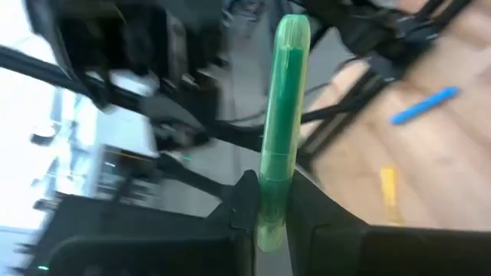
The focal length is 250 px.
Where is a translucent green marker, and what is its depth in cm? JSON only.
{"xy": [292, 41], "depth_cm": 7.2}
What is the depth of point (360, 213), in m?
0.55
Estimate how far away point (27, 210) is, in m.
3.68
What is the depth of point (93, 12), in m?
0.16
